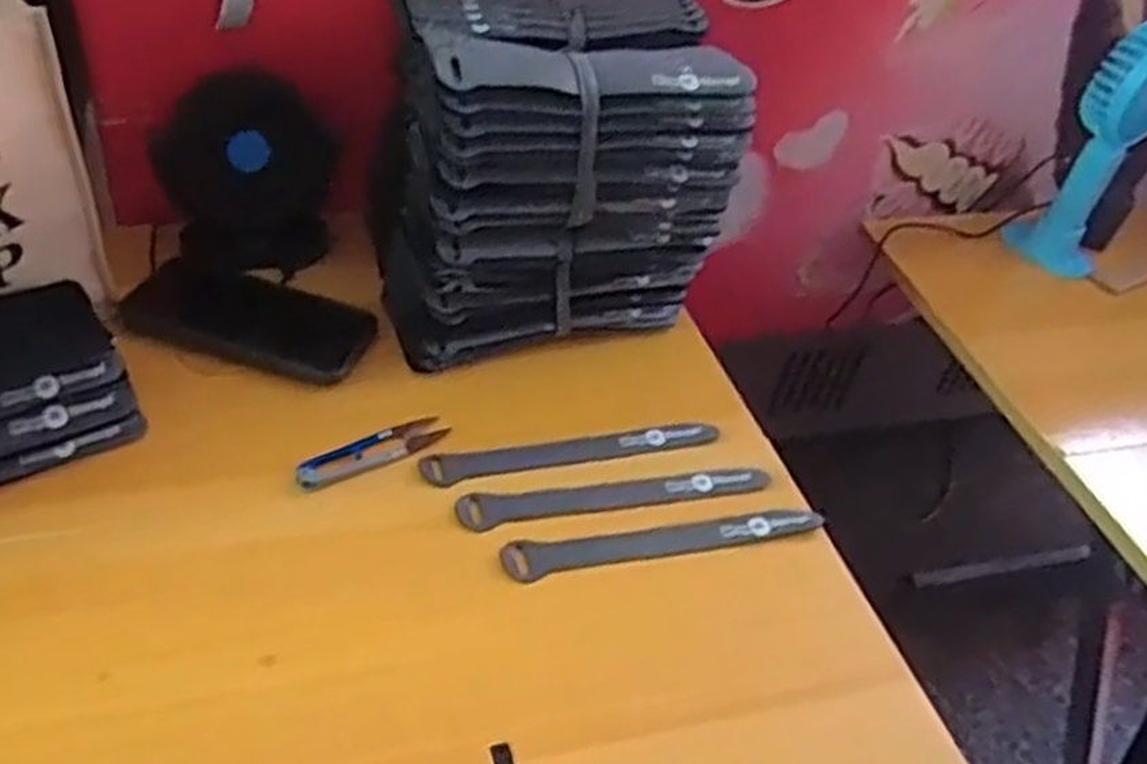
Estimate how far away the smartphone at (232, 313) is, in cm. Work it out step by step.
Opposite edges: (132, 290), (365, 354)
Actual span across the view: about 16.7 cm
Span in pixels = sqrt((365 - 132)^2 + (354 - 290)^2) = 242 px
Focal length: about 970 px
Depth = focal length * actual span / span in pixels = 970 * 16.7 / 242 = 66.9 cm
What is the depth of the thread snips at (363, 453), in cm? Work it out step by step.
Opposite edges: (297, 483), (446, 427)
Actual span across the view: about 9.8 cm
Span in pixels = sqrt((446 - 297)^2 + (483 - 427)^2) = 159 px
Depth = focal length * actual span / span in pixels = 970 * 9.8 / 159 = 59.8 cm
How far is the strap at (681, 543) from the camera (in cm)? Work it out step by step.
Opposite edges: (501, 564), (823, 525)
Actual span across the view: about 18.9 cm
Span in pixels = sqrt((823 - 501)^2 + (564 - 525)^2) = 324 px
Depth = focal length * actual span / span in pixels = 970 * 18.9 / 324 = 56.6 cm
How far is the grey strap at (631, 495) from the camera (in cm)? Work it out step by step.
Opposite edges: (454, 515), (768, 483)
Actual span across the view: about 19.3 cm
Span in pixels = sqrt((768 - 454)^2 + (515 - 483)^2) = 316 px
Depth = focal length * actual span / span in pixels = 970 * 19.3 / 316 = 59.2 cm
